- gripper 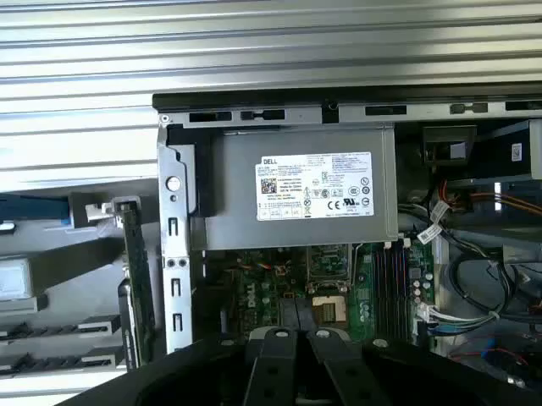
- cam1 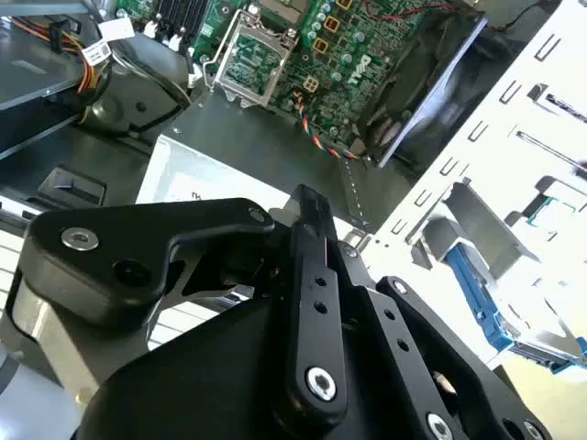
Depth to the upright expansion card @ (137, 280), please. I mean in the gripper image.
Looks like 313 mm.
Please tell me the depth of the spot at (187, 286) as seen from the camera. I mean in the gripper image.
207 mm, roughly.
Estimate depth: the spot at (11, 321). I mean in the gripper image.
The depth is 370 mm.
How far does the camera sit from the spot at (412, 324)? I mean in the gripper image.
That's 367 mm.
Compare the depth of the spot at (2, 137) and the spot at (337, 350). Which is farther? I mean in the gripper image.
The spot at (2, 137) lies farther out.
